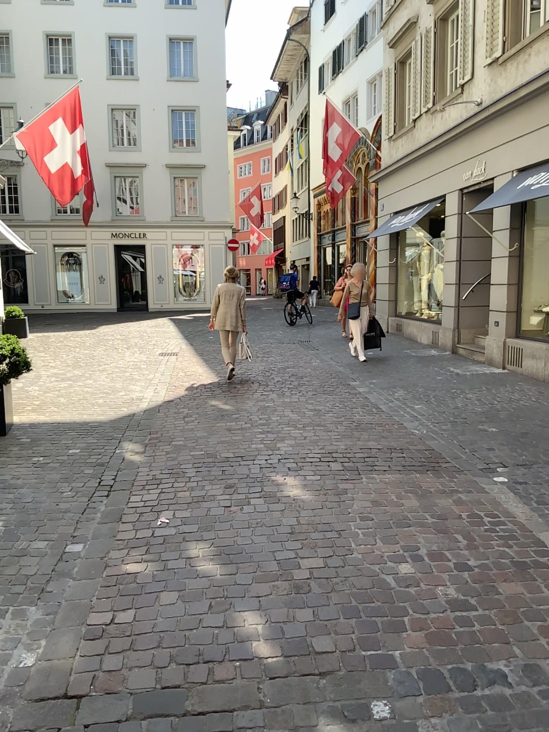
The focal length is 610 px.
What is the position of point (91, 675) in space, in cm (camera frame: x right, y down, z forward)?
(-72, 122, 240)

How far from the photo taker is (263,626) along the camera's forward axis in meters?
2.68

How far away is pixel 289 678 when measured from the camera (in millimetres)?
2346

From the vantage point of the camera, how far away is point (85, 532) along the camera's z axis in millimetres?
3689

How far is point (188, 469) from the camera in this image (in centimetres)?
479

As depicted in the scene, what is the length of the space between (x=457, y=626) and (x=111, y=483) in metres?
2.73

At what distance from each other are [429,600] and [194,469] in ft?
7.74

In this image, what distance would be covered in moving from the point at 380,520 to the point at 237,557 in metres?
0.98

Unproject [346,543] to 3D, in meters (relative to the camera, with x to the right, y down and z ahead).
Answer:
(0.40, 1.02, 3.46)

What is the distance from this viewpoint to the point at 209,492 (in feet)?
14.1

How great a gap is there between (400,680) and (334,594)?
643 millimetres

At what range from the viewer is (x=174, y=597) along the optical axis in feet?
9.61

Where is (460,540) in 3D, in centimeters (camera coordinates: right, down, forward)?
(107, 102, 352)

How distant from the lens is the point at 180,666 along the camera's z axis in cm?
243

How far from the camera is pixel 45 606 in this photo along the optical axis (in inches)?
114

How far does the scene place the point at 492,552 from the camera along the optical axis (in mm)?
3385
